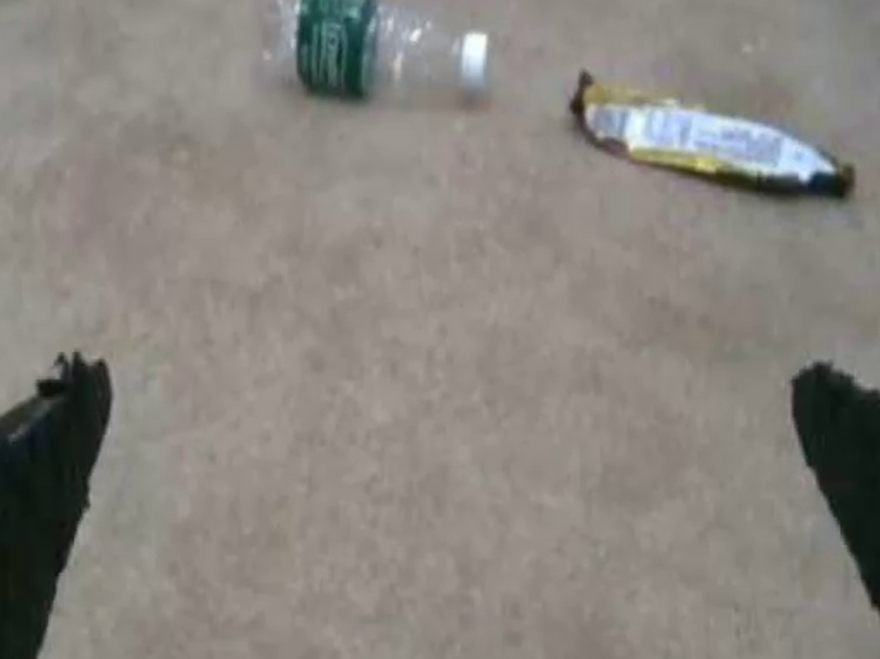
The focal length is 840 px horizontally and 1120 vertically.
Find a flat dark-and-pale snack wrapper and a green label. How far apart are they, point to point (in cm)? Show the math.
Flat dark-and-pale snack wrapper: pixel (710, 137), depth ≈ 60.4 cm
Green label: pixel (335, 40), depth ≈ 64.3 cm
Gap across the image ≈ 27.9 cm
Depth gap = 64.3 − 60.4 = 3.9 cm
Total distance = √(gap across the image² + depth gap²) = √(27.9² + 3.9²) = 28.2 cm
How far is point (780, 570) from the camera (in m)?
0.391
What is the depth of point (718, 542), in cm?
40.1
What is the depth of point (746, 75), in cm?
70.3
